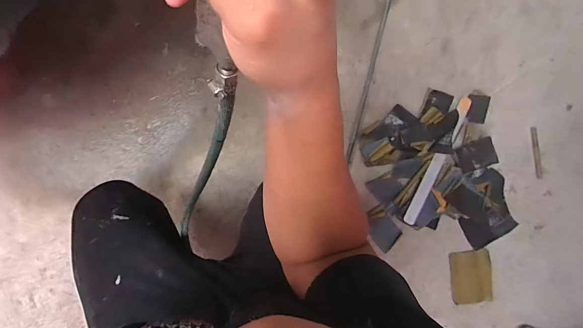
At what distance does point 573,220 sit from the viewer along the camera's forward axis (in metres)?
0.958

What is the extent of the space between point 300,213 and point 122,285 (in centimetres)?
40.2

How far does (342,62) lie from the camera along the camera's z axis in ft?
2.921

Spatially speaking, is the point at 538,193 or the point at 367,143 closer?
the point at 367,143

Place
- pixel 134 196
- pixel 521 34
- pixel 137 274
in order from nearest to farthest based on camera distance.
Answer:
pixel 137 274 < pixel 134 196 < pixel 521 34

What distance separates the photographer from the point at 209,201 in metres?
0.852

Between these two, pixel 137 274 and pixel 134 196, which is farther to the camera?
pixel 134 196

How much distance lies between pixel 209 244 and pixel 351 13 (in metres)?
0.694

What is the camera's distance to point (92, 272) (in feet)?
1.808

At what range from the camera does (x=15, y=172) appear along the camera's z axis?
2.635ft

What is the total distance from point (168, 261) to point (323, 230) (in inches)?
13.93

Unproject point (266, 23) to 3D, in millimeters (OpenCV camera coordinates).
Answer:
(-10, -57, 139)

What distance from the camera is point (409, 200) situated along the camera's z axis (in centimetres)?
88.6

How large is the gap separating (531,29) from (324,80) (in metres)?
1.002

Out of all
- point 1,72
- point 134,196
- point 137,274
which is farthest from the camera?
point 1,72

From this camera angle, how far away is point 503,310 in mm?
918

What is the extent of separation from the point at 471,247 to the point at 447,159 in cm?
25.2

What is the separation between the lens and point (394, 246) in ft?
2.919

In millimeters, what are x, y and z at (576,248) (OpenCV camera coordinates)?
(782, 232, 938)

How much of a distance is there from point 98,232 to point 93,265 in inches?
2.10

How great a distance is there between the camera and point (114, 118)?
82.2 cm

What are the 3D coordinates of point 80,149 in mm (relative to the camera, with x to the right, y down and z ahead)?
(-505, -34, 820)

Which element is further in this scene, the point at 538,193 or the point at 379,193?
the point at 538,193
